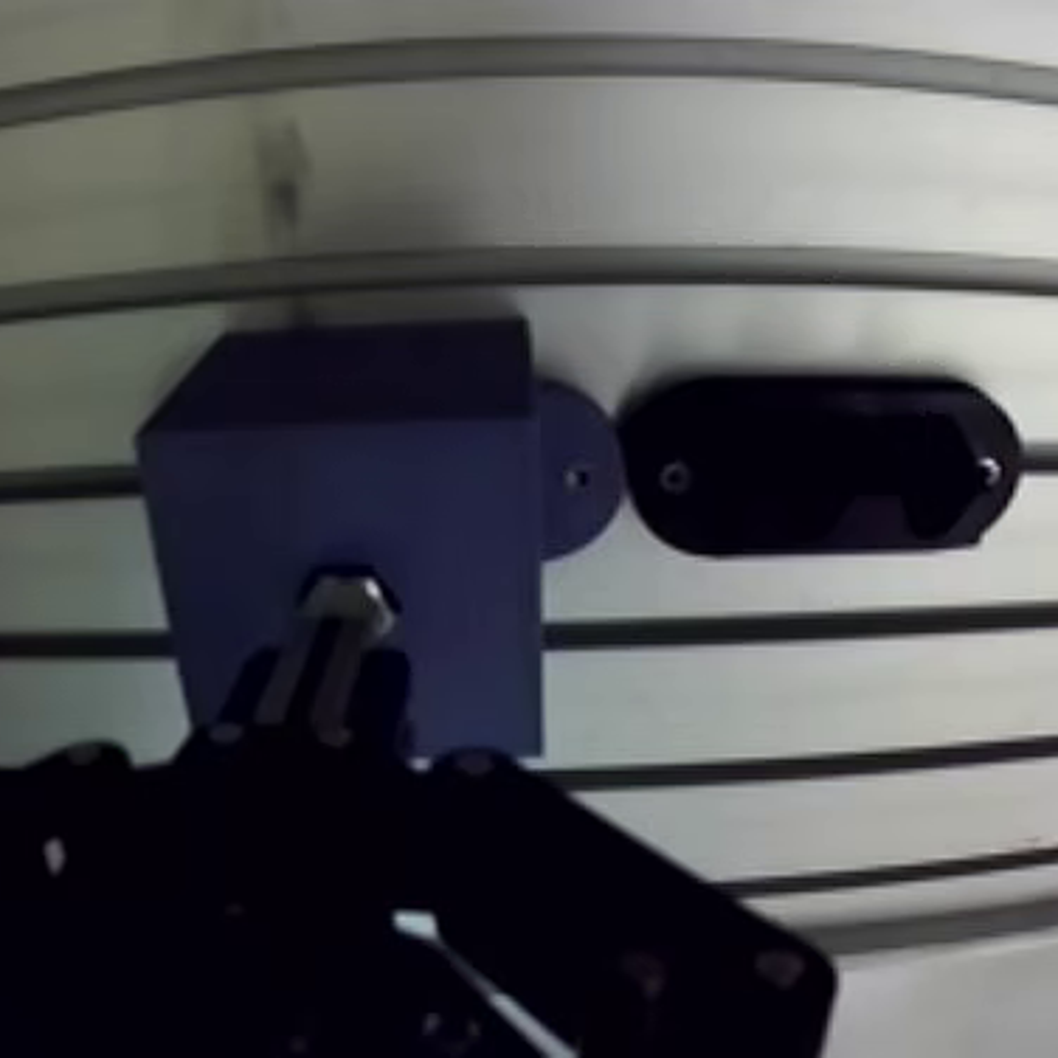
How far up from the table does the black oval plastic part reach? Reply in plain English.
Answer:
Its top is 3.9 cm up.
